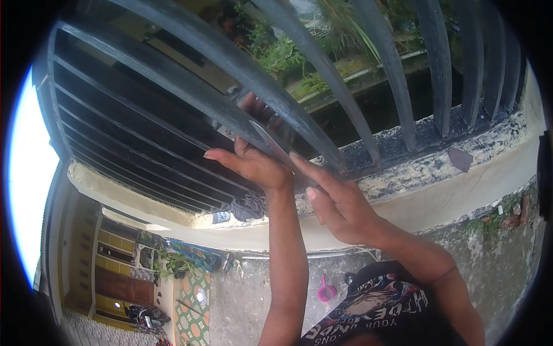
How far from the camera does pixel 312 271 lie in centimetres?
149.9

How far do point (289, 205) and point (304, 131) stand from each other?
11.9 cm

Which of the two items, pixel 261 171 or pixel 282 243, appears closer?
pixel 261 171

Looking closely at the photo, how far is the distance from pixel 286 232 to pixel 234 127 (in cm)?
18.2

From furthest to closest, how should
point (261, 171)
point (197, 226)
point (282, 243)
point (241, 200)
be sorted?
point (197, 226)
point (241, 200)
point (282, 243)
point (261, 171)

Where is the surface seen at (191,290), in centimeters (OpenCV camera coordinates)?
(-181.1, 232.4, 270.9)

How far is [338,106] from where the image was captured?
1.40 meters

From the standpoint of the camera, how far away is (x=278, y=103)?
17.2 cm

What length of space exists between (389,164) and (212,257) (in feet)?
9.07

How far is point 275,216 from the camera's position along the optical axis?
0.27m

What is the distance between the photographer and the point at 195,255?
91.17 inches

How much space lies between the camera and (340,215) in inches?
8.07

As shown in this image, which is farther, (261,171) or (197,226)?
(197,226)

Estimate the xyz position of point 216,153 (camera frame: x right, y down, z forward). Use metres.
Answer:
(-0.076, -0.026, 0.197)

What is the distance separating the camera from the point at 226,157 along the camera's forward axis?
7.95 inches

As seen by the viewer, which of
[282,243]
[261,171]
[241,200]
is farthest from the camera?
[241,200]

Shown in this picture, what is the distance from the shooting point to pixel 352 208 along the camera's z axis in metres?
0.20

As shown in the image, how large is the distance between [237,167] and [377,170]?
22.9 cm

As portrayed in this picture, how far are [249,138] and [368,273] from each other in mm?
532

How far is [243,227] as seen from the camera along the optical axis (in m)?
0.46

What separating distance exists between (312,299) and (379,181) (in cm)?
161.0

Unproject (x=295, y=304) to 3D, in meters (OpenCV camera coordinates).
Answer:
(0.029, 0.262, 0.292)
